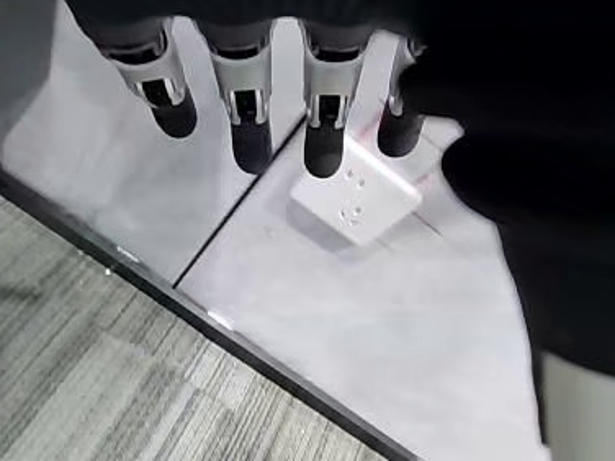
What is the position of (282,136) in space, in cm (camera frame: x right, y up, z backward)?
(-2.4, 8.6, -46.2)

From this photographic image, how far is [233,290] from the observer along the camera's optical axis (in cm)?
67.1

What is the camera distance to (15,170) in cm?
71.0

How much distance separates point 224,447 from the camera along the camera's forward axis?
0.69 meters

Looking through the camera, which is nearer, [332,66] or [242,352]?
[332,66]

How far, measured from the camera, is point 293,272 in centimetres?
58.6

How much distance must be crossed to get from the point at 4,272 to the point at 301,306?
15.66 inches

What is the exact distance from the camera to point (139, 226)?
0.67 m

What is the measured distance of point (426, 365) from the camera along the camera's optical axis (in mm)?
593

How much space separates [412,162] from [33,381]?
1.737ft

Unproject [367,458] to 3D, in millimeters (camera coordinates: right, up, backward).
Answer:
(90, -347, -773)

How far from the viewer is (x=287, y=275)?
0.60 metres

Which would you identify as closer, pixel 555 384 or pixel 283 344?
pixel 555 384

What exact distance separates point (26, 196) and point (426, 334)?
0.57m

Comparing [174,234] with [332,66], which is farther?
[174,234]

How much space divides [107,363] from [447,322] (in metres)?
0.44

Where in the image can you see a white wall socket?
(354, 192)

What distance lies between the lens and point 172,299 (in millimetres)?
742
